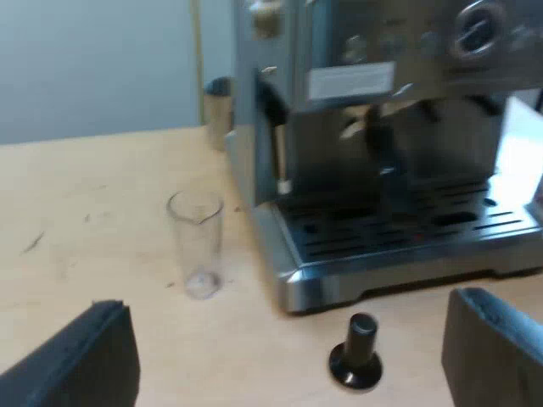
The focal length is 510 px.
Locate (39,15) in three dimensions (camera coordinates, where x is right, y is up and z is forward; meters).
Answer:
(-0.391, 0.329, 0.849)

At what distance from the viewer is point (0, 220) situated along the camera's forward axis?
24.87 inches

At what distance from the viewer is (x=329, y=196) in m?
0.592

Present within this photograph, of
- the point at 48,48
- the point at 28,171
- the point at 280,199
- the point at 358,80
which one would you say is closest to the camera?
the point at 358,80

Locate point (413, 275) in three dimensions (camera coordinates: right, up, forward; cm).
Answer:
(14.0, -6.1, 53.4)

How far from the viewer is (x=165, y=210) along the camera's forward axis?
658 millimetres

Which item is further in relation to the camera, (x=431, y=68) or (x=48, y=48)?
(x=48, y=48)

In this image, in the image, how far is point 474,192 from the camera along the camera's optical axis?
0.617 m

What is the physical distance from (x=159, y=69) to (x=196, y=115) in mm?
117

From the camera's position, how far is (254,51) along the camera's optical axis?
488 mm

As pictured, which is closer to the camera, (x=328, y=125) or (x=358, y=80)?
(x=358, y=80)

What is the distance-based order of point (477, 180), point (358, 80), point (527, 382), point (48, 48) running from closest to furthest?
point (527, 382), point (358, 80), point (477, 180), point (48, 48)

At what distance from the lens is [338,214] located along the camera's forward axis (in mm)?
573

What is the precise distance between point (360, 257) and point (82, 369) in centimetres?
44.7

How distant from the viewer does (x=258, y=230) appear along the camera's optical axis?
56.3 centimetres

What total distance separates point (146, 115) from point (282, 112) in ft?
1.859

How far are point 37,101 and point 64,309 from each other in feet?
1.792

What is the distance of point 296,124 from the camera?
20.54 inches

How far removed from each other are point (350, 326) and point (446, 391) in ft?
0.367

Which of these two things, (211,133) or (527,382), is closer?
(527,382)

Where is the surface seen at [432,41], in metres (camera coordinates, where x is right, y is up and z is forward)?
(0.118, 0.134, 0.396)

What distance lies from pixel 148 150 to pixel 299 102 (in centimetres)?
42.7

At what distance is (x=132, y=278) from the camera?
1.843ft
